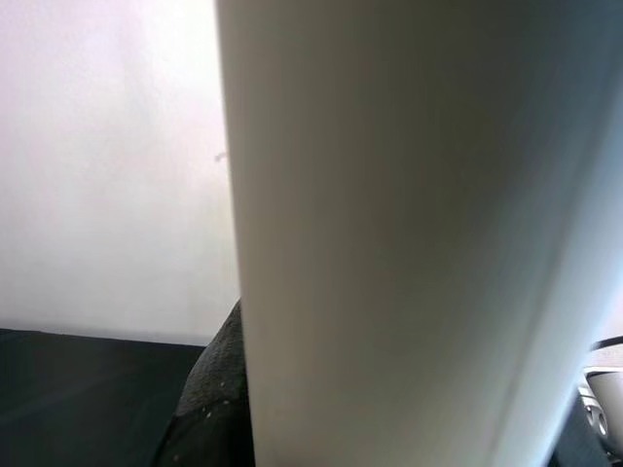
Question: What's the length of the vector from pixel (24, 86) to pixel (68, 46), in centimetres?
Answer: 6.3

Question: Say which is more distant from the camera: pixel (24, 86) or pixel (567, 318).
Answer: pixel (24, 86)

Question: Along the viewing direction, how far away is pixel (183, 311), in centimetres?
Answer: 50.6

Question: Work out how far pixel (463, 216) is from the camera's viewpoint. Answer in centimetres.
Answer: 4.8

